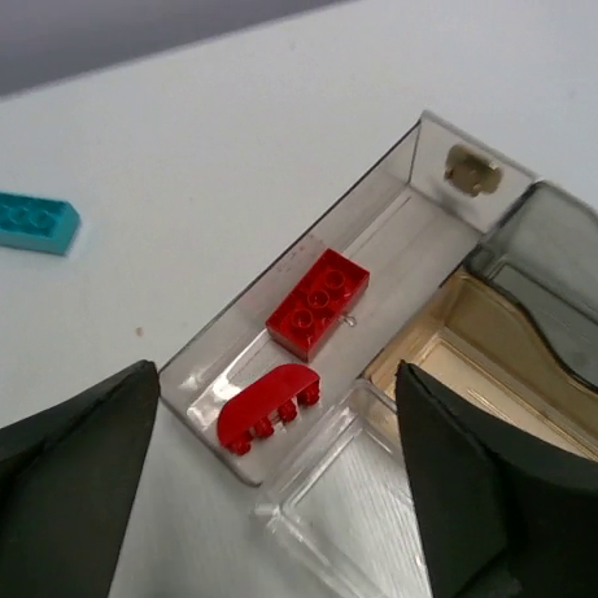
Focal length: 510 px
- the red brick @ (318,304) width, estimated: 3.5 cm
- the red brick @ (318,304) long side: 6.6 cm
- the red brick @ (318,304) depth: 30.8 cm
- viewer distance to the cyan brick @ (26,221): 34.7 cm
